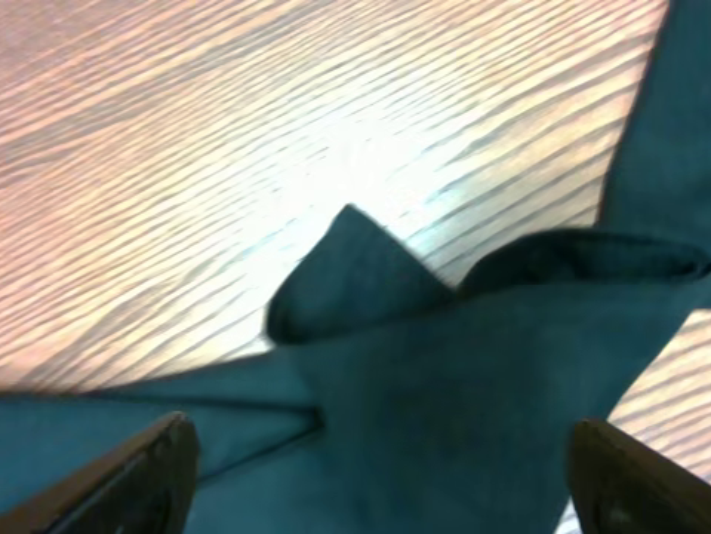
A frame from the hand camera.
What is the separation between the fingertips and the fabric seen at (x=387, y=429)?
[1] 0.132 m [2] 0.060 m
[1]
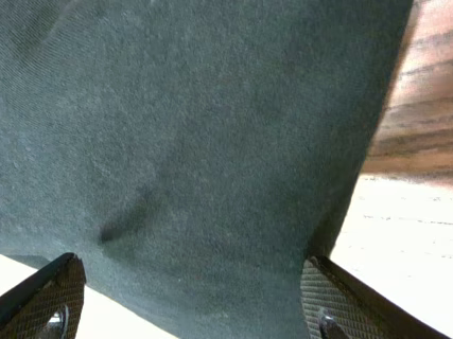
What is the separation between the fingertips and the fabric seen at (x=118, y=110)?
[1] 0.070 m [2] 0.037 m
[1]
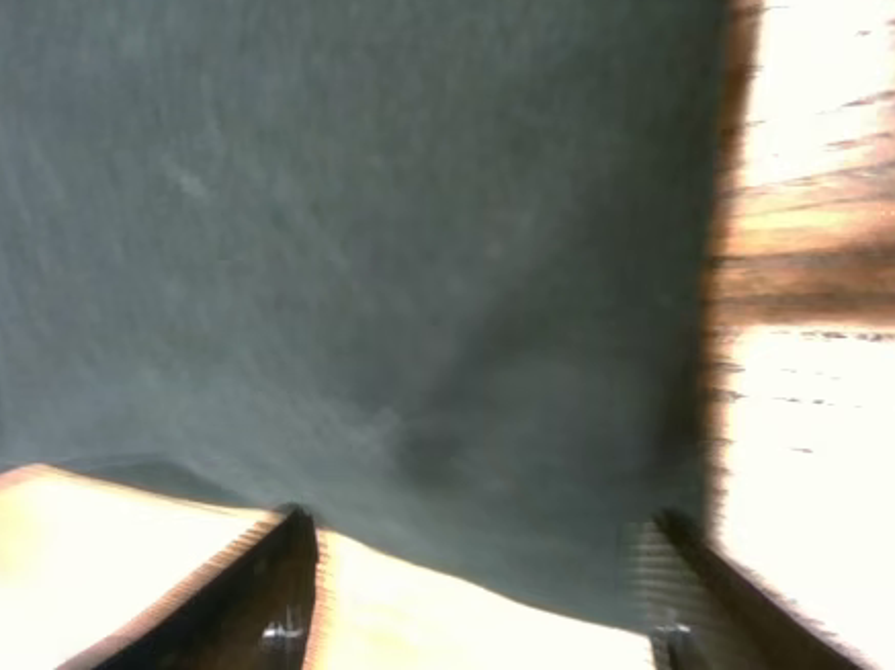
What is the separation between the fingertips and the black garment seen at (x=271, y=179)?
[1] 0.131 m [2] 0.062 m [3] 0.191 m [4] 0.090 m
[4]
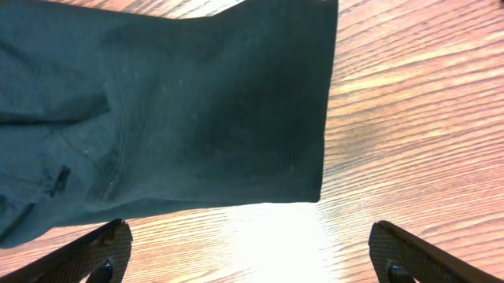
What is the separation between the fingertips and the black garment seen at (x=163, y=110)?
[1] 0.233 m [2] 0.336 m [3] 0.162 m [4] 0.484 m
[3]
